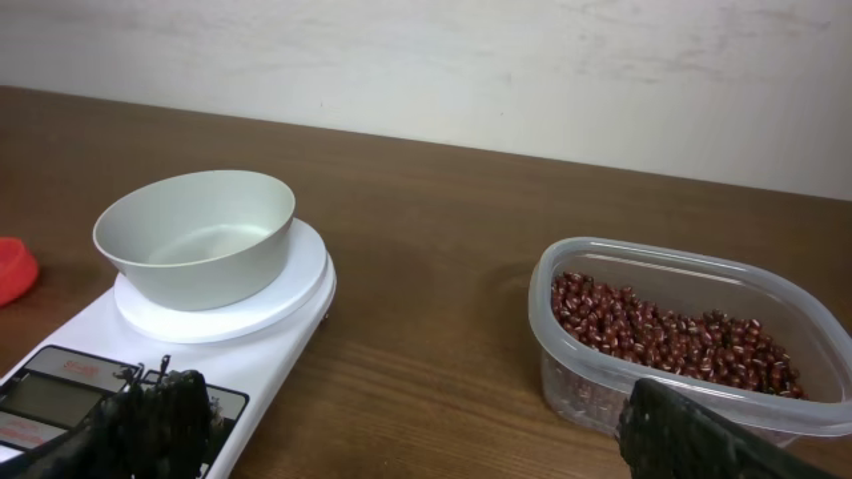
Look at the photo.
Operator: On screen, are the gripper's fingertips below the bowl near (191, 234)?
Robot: yes
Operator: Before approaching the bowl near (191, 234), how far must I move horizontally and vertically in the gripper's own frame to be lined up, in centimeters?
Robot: 17.9 cm to the left, 6.4 cm down
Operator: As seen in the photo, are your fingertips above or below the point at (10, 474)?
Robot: above
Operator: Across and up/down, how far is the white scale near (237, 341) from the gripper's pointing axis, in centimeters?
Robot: 11.8 cm to the left, 10.2 cm down
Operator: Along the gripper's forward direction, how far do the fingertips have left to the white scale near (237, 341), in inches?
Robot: ~5.9 in
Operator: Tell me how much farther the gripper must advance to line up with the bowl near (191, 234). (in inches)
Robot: ~9.0 in
